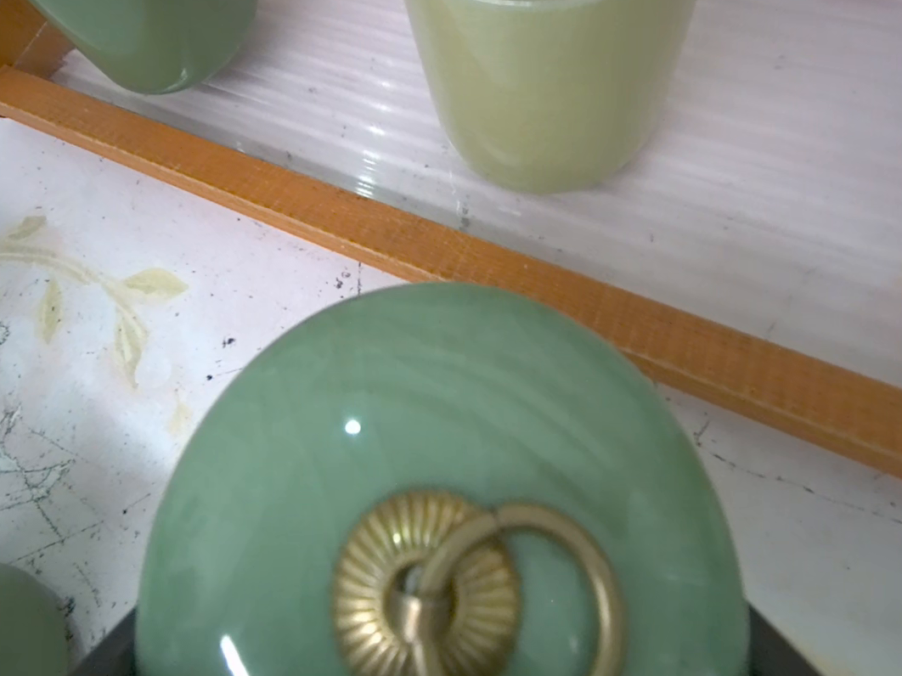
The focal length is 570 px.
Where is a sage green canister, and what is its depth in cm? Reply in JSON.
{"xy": [444, 609], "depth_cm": 6.3}
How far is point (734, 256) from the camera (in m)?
0.184
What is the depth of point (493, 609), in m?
0.064
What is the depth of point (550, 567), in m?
0.066
